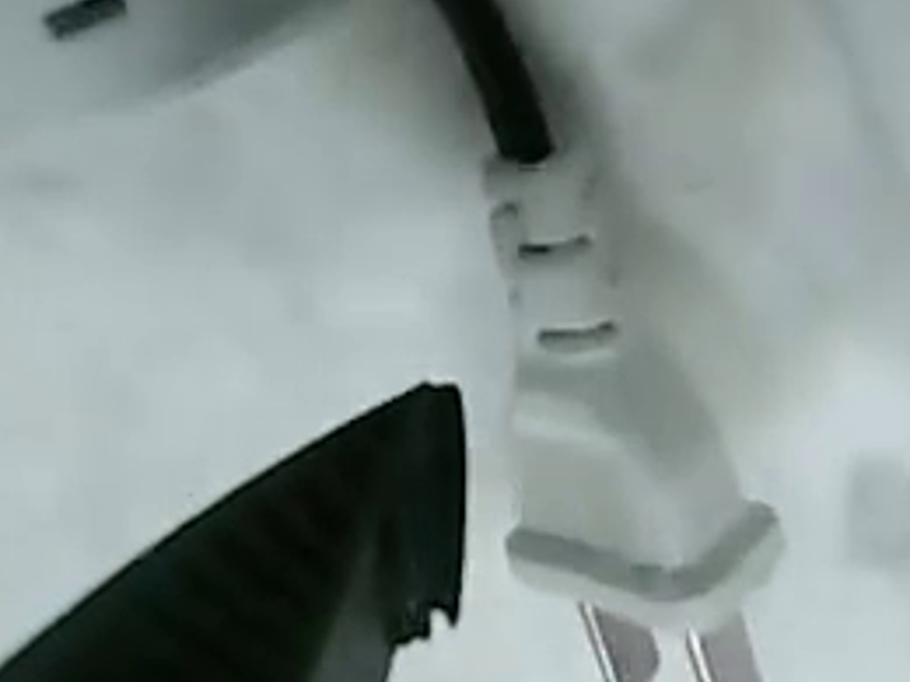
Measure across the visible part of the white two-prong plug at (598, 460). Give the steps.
True size: about 1.9 cm
Edges: (519, 503), (705, 404)
Size in pixels = sqrt((705 - 519)^2 + (503 - 404)^2) = 211 px
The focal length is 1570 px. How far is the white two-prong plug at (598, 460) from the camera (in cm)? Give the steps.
Distance from the camera = focal length * true size / size in pixels = 1570 * 1.9 / 211 = 14.1 cm
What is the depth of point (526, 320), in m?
0.133
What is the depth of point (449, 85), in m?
0.127
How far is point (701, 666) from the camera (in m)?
0.147
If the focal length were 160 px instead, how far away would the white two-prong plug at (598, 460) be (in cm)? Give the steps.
Distance from the camera = focal length * true size / size in pixels = 160 * 1.9 / 211 = 1.4 cm
